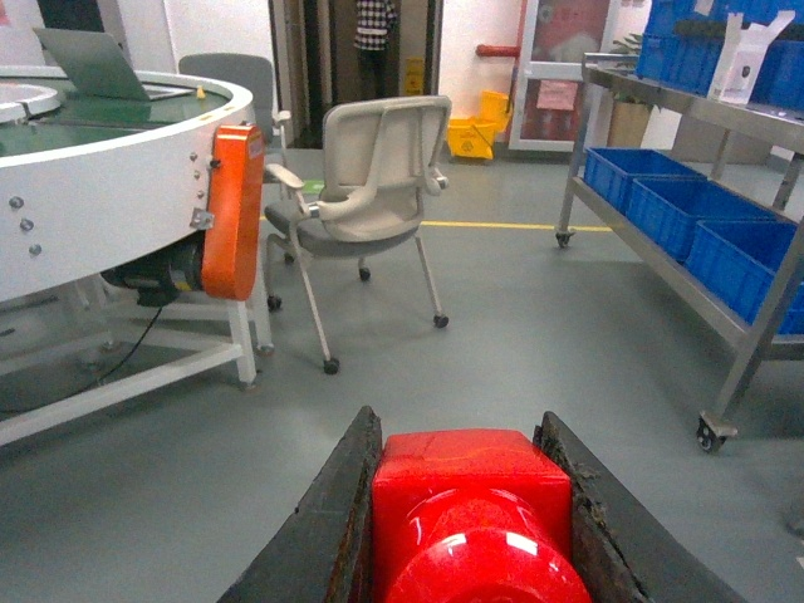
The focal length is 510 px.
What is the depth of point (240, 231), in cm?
125.3
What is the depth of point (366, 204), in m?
1.479
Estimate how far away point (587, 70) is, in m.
2.316
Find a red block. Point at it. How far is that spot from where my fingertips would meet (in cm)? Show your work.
Where the fingertips would meet: pixel (451, 429), depth: about 10.1 cm
Red block: pixel (467, 501), depth: about 7.5 cm
Ahead = object depth - fingertip depth = 7.5 - 10.1 = -2.6 cm
Right of the fingertips: about 0.0 cm
Down from the fingertips: about 0.5 cm
Total distance = sqrt(ahead^2 + right^2 + down^2) = sqrt((-2.6)^2 + 0.0^2 + 0.5^2) = 2.6 cm
